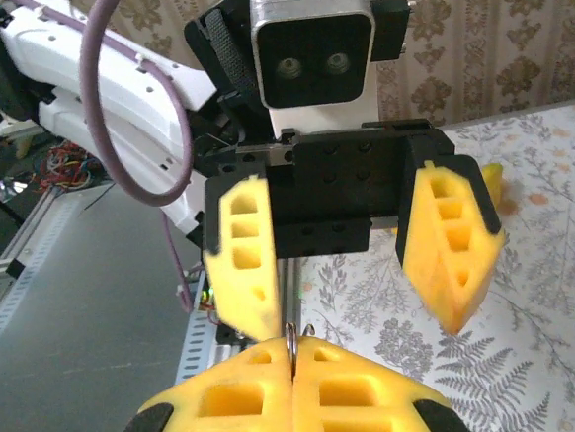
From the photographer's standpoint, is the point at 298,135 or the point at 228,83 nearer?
the point at 298,135

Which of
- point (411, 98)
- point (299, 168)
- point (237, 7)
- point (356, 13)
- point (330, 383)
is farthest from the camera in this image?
point (411, 98)

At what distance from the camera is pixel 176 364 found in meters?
0.487

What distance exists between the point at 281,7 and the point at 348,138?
0.062 metres

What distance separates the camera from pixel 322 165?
179mm

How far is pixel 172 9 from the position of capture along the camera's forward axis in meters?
0.557

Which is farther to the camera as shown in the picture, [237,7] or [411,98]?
[411,98]

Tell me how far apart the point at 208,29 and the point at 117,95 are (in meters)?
0.130

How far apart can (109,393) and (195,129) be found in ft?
1.256

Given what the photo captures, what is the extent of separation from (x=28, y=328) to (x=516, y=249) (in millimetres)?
713

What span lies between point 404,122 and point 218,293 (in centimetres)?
12.0

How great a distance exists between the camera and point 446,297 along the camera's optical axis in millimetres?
135

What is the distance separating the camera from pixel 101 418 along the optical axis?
467mm

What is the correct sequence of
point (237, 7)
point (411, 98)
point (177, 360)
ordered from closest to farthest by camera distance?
point (237, 7)
point (177, 360)
point (411, 98)

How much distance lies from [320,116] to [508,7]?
0.553 meters

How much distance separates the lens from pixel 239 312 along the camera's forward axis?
137 millimetres

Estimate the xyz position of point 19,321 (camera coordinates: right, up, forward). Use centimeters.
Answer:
(-43.8, -17.2, 62.4)

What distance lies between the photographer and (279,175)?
193 millimetres

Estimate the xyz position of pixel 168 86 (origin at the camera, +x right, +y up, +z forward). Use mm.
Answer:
(-93, 101, 298)

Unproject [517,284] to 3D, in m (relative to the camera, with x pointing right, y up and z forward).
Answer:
(0.256, -0.076, 0.427)

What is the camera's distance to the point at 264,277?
13.4cm

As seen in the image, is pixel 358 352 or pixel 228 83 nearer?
pixel 228 83

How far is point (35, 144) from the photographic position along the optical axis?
3325 millimetres
